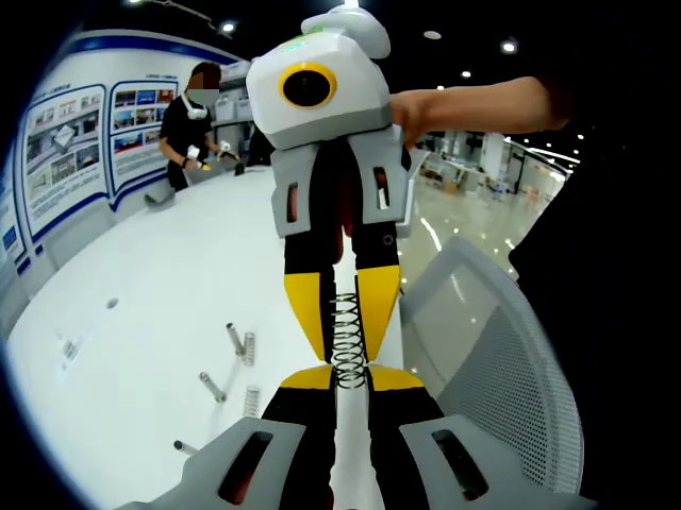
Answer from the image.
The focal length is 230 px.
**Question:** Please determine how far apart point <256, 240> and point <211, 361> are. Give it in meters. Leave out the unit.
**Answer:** 0.370

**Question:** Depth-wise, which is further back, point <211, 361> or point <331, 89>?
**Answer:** point <211, 361>

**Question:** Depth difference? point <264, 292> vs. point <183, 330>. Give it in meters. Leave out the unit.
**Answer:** 0.109

